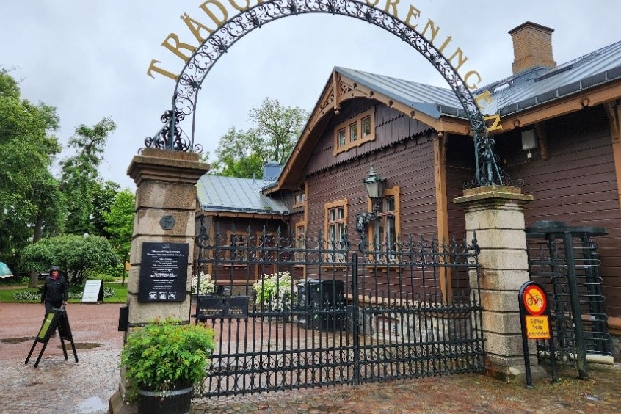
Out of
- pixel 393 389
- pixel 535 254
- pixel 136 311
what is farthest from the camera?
pixel 535 254

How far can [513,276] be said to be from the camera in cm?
693

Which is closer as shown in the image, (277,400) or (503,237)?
(277,400)

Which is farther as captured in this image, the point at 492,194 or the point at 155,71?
the point at 492,194

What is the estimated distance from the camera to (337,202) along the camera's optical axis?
14251mm

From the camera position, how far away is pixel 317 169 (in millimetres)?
15619

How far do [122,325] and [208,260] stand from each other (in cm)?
116

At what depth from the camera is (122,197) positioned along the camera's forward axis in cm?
3936

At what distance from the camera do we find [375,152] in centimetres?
1281

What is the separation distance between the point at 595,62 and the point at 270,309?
1011 cm

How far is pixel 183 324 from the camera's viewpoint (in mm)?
4991

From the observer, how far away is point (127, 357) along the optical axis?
4.29 m

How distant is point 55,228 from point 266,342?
96.0 feet

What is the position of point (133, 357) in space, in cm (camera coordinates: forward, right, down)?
(429, -172, 146)

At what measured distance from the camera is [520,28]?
14347 mm

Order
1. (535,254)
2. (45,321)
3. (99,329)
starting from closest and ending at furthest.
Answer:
(45,321) < (535,254) < (99,329)

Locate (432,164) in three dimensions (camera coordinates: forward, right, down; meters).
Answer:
(10.64, 2.94, -1.04)

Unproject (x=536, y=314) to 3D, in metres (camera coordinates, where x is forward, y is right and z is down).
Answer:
(6.55, 3.30, 1.57)

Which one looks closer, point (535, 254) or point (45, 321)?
point (45, 321)

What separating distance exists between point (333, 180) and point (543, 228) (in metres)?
8.05

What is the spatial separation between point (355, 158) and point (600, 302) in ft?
24.8

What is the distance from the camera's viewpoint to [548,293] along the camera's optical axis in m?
8.52

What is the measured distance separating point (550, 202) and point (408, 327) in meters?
5.12
